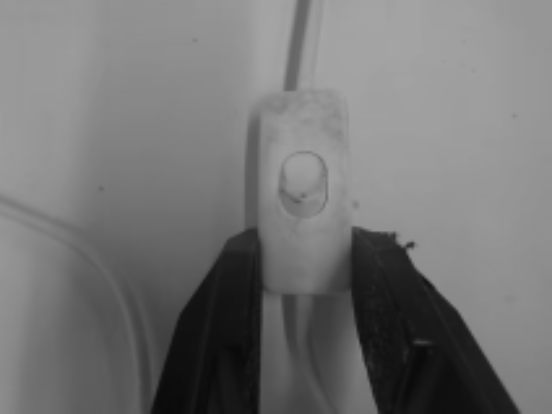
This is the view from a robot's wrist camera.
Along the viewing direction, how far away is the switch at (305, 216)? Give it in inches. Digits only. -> 3.4
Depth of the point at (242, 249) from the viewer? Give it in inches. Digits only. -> 3.1
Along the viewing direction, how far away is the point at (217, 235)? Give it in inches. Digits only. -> 4.1
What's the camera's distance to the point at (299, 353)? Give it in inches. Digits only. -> 3.8
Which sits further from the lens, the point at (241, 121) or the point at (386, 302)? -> point at (241, 121)
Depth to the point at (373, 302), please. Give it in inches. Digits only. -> 2.9
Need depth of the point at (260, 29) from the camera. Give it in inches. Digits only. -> 4.5
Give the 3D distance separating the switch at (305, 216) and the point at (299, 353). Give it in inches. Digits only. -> 1.6
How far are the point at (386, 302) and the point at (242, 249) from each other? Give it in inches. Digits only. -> 1.3
